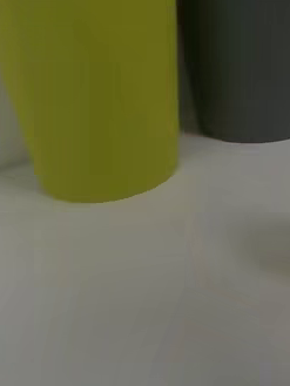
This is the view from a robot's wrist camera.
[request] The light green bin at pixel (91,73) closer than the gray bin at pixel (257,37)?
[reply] yes
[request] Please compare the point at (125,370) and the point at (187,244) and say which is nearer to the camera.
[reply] the point at (125,370)
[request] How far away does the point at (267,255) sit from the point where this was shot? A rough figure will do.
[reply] 346 mm
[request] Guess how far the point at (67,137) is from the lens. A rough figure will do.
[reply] 424 mm
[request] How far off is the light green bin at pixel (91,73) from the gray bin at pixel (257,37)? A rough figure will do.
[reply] 189 mm
